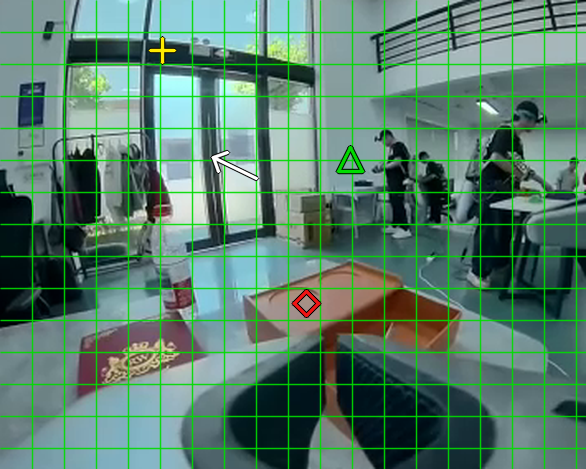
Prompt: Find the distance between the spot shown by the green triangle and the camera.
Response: Depth: 415cm.

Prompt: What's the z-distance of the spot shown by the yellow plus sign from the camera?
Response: It's roughly 251cm from the lens.

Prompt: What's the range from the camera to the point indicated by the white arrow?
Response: Roughly 323cm.

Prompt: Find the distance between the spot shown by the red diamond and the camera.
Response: 39cm.

